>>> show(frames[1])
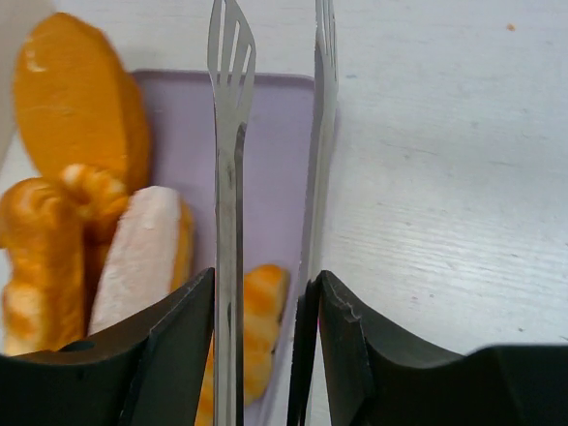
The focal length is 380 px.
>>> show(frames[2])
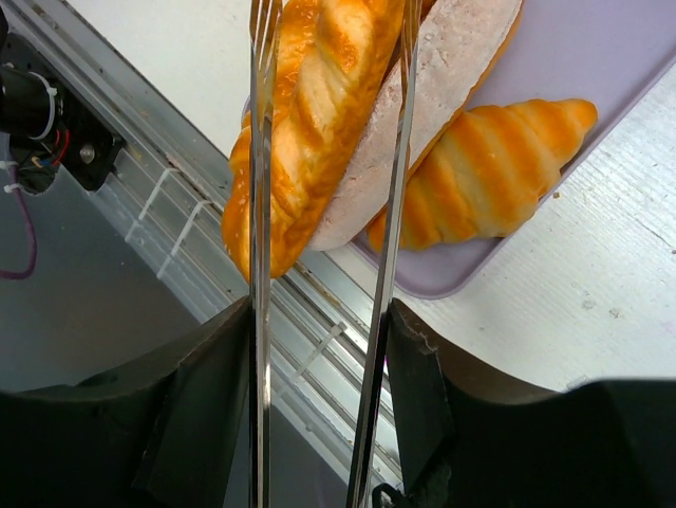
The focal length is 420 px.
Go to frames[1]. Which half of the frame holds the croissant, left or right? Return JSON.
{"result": "left"}
